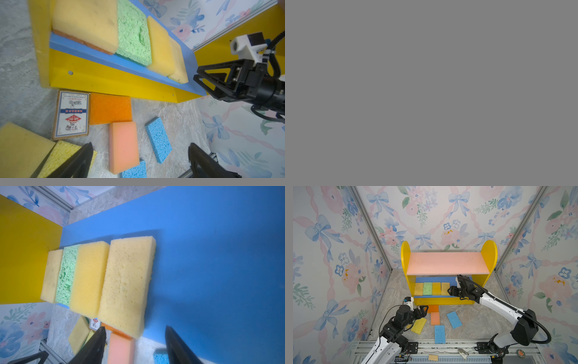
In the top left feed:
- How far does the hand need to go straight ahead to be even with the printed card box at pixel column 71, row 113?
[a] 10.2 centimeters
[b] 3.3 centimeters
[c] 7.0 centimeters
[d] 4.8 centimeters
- a
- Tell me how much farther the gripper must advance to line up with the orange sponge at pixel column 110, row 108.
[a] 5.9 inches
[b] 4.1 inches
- a
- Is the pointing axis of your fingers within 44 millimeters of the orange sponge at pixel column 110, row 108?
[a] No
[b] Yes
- a
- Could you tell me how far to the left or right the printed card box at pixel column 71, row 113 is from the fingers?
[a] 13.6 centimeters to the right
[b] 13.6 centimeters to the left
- b
